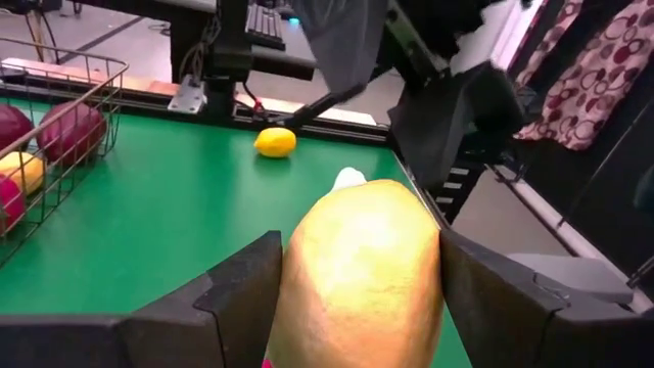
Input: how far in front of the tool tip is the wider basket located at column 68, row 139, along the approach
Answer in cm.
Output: Around 28.9 centimeters
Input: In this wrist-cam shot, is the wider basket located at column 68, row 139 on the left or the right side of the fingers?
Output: Left
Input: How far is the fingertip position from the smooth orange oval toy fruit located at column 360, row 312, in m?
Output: Around 0.027 meters
